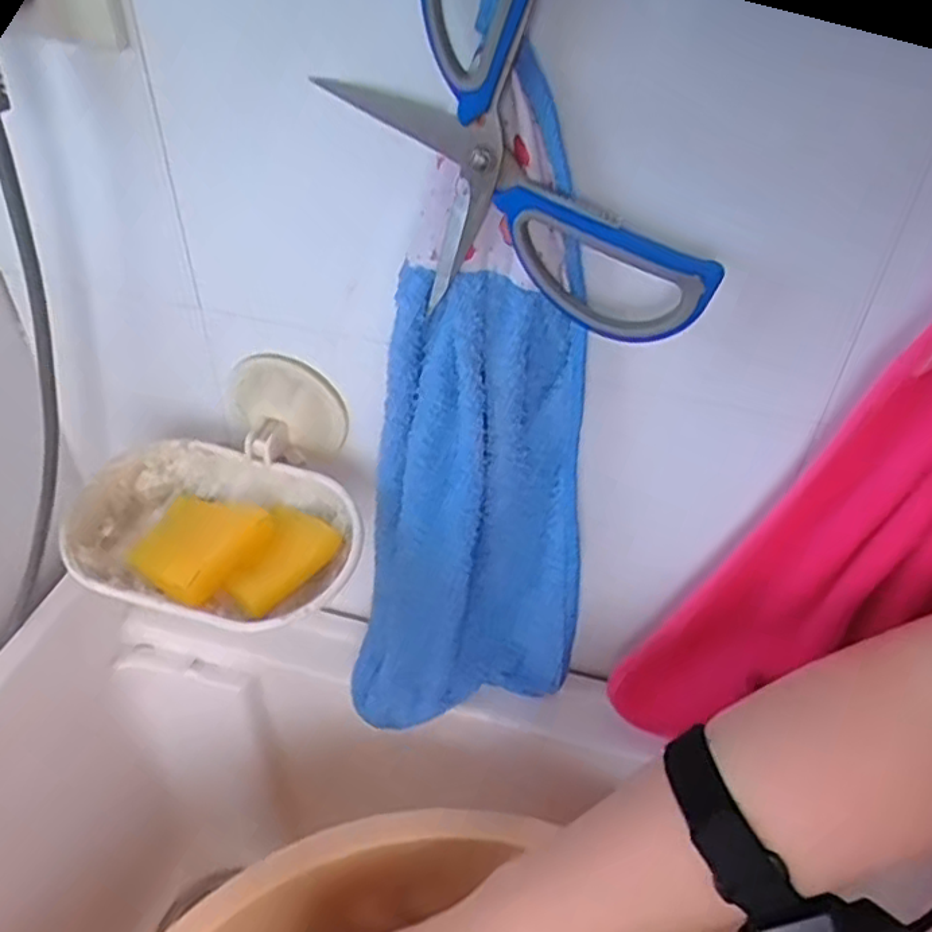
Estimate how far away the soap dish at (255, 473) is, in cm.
38.4
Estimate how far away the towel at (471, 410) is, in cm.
39.2
